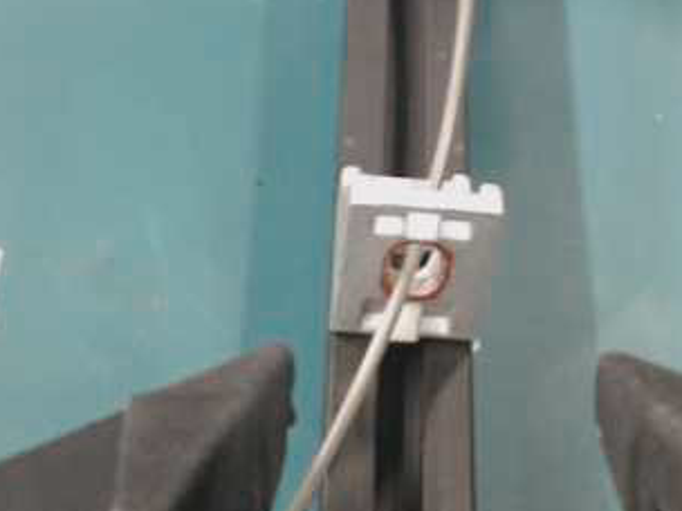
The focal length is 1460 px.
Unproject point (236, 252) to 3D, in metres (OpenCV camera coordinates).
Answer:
(-0.018, -0.001, 0.254)

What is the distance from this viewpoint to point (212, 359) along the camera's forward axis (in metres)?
0.238

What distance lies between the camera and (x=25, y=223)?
9.97 inches

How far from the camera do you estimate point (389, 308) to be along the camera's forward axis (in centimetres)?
19.1

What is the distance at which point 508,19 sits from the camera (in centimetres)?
30.0

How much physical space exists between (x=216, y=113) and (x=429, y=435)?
105mm

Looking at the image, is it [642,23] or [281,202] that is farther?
[642,23]

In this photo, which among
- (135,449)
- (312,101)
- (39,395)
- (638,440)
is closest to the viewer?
(135,449)

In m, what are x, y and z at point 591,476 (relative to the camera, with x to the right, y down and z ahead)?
(0.040, 0.035, 0.230)

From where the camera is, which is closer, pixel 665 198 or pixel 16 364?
pixel 16 364

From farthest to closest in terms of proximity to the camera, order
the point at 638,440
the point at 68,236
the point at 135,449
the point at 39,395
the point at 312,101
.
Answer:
the point at 312,101
the point at 68,236
the point at 39,395
the point at 638,440
the point at 135,449

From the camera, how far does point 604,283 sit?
0.842ft

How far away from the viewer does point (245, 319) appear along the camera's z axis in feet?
0.801

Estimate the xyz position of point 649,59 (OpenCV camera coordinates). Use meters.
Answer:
(0.063, -0.040, 0.296)

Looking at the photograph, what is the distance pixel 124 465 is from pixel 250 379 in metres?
0.029

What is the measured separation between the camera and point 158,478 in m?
0.100

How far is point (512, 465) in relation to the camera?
23.1 centimetres

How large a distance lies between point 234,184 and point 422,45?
0.046 m

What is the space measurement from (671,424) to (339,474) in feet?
0.227

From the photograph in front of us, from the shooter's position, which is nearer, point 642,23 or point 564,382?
point 564,382

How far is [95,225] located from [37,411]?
0.128ft

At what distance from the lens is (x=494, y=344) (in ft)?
0.807
